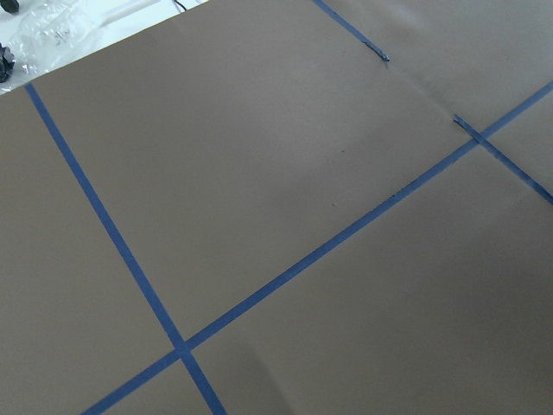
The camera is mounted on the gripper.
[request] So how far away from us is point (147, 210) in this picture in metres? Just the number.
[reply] 0.427
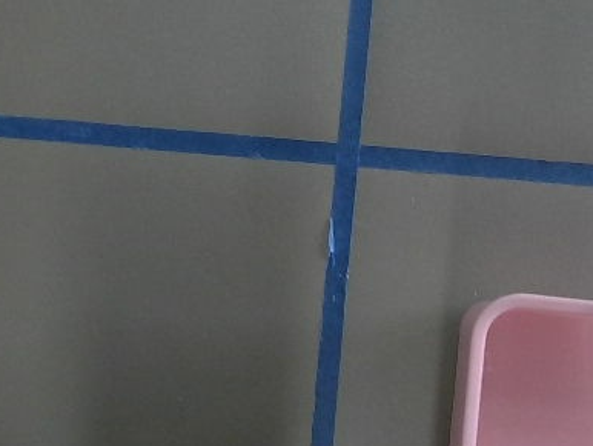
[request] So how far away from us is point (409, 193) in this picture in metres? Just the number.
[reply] 0.315
